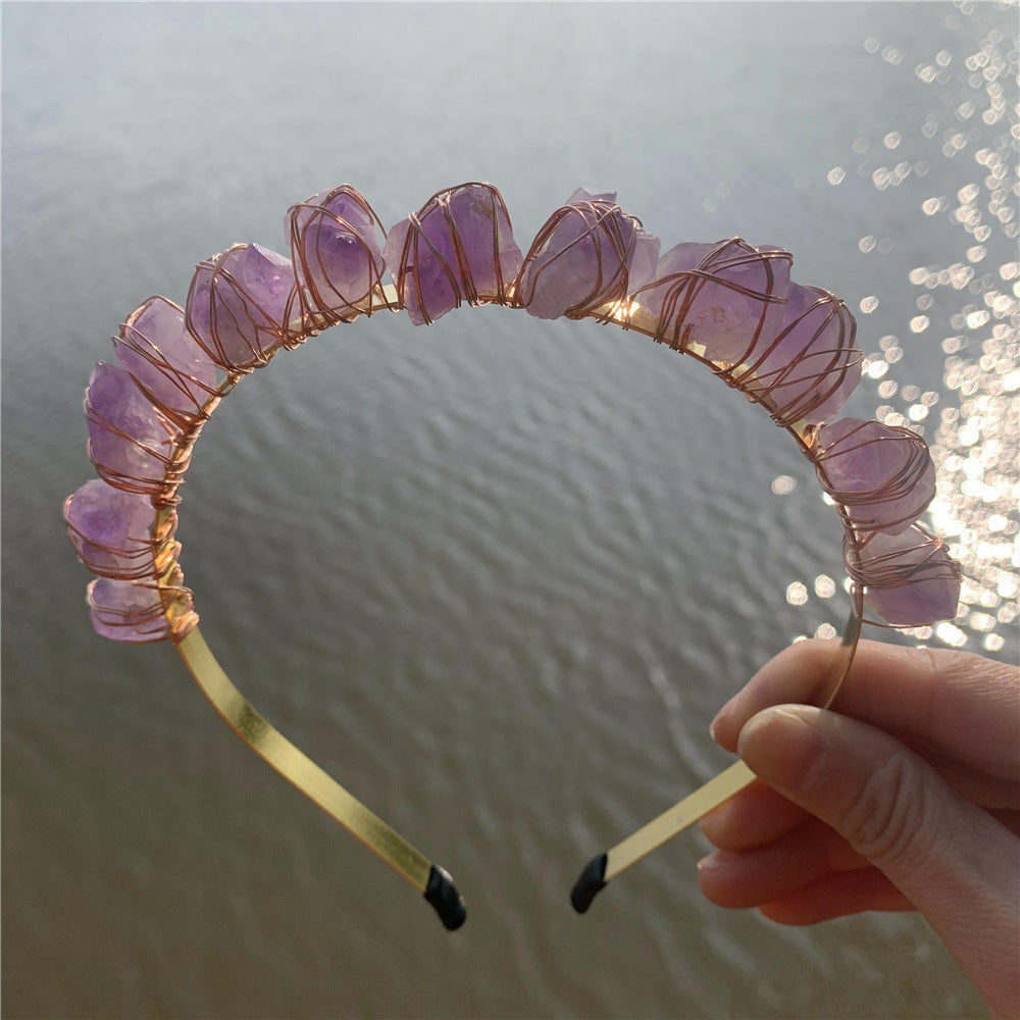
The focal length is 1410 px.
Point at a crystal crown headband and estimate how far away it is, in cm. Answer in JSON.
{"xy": [425, 286], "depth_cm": 22.4}
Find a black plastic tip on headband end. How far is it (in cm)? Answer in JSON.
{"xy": [446, 899], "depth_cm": 28.3}
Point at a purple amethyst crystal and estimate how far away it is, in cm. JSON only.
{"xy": [718, 299], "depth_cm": 22.7}
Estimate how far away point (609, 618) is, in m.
0.344
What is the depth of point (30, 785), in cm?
30.7
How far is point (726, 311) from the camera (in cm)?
22.8
